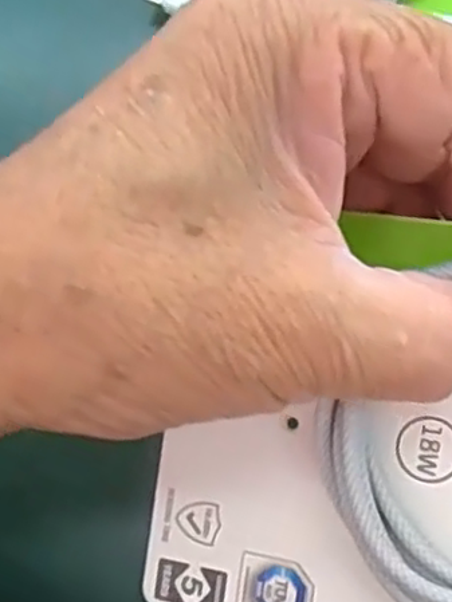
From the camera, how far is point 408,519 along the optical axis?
0.180 metres

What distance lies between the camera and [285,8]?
0.139 metres

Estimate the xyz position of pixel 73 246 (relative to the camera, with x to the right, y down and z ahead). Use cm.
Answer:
(-2.4, -0.9, 13.2)

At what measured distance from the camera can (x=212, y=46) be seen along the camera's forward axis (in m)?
0.139

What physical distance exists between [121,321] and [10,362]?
20 millimetres

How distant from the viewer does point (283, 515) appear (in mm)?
194

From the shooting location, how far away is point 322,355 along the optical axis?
0.139 meters

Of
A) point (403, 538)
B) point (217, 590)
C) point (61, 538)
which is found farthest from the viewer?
point (61, 538)

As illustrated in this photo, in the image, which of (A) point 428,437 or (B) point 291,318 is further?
(A) point 428,437

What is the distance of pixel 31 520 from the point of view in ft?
0.918

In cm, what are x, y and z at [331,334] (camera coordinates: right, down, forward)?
(1.8, 0.6, 13.9)

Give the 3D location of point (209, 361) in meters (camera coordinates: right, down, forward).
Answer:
(-0.003, 0.010, 0.135)

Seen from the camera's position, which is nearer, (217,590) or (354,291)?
(354,291)

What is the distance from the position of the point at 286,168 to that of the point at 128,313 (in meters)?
0.038

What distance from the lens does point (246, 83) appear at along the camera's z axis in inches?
5.45

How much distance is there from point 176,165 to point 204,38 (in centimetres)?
2.3

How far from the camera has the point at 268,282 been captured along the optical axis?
0.136 m

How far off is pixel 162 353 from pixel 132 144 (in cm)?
3.5

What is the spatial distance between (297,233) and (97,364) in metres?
0.041

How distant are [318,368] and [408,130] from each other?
48mm

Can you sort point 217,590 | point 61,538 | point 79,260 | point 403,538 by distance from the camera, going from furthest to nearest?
point 61,538, point 217,590, point 403,538, point 79,260

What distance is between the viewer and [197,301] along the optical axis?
5.25 inches

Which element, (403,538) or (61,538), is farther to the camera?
(61,538)
